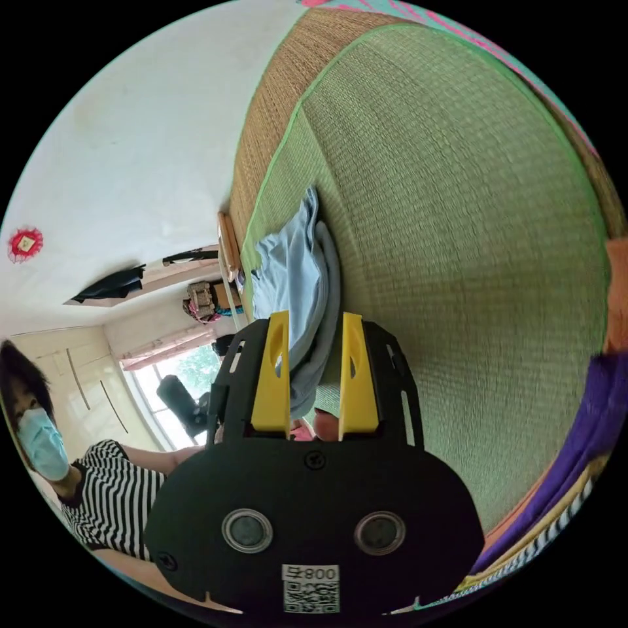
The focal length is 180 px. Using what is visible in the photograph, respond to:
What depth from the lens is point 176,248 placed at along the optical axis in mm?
1178

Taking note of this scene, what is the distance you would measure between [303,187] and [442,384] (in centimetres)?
33.7

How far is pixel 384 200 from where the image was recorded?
0.151 m

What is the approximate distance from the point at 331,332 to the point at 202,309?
9.421 ft

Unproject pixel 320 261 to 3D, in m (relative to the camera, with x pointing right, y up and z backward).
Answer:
(0.010, 0.075, -0.233)

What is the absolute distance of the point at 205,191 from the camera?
677 millimetres

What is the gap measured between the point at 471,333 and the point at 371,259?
126mm

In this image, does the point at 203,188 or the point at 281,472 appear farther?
the point at 203,188

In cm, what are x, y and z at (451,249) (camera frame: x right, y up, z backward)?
(11.1, 5.6, -11.6)

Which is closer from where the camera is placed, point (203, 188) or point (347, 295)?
point (347, 295)

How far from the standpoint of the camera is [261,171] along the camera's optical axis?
377 millimetres

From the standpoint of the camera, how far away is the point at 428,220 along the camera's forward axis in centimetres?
12.4

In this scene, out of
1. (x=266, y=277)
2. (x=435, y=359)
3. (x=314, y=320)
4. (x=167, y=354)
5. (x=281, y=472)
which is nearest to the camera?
(x=281, y=472)

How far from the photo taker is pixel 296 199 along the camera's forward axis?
0.951 ft

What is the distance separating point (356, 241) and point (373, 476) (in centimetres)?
21.3

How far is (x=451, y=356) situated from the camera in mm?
139

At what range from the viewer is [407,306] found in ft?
0.563

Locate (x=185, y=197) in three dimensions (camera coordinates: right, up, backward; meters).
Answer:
(-0.623, 0.597, -0.649)

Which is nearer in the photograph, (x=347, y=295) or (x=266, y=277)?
(x=347, y=295)

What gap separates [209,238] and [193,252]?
10.42 inches

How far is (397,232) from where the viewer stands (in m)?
0.154

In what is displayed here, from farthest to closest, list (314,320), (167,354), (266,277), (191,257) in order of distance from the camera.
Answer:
(167,354) → (191,257) → (266,277) → (314,320)

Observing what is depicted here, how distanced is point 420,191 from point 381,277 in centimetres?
9.6
